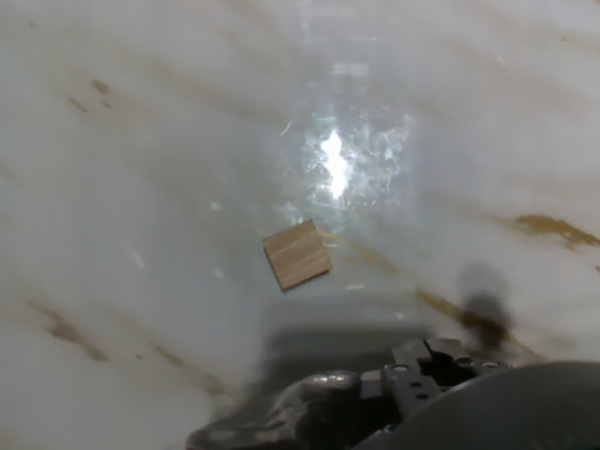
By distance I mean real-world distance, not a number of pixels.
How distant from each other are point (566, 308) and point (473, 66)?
0.507ft

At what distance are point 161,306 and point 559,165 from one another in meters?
0.251

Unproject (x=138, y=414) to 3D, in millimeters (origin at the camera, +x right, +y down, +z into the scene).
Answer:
(-94, 110, 335)

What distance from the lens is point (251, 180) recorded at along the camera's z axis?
33.8cm

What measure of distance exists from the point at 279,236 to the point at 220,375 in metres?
0.088

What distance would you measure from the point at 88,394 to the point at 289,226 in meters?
0.152

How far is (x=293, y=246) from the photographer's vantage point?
335 millimetres

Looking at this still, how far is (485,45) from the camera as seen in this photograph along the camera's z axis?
0.337 m

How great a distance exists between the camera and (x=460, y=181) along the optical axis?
33.5 cm

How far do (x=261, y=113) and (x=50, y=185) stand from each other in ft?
0.428

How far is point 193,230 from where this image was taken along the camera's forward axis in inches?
13.29

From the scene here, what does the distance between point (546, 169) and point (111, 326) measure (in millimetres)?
274

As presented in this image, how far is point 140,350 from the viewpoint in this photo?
0.336 metres

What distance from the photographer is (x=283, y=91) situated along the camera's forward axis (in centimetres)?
33.9

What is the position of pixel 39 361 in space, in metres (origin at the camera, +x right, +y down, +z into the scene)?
(-0.151, 0.079, 0.337)

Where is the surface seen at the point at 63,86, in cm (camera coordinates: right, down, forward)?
(-13.9, -8.1, 34.2)

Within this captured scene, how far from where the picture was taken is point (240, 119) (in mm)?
339

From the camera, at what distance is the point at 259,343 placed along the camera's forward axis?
0.334 m
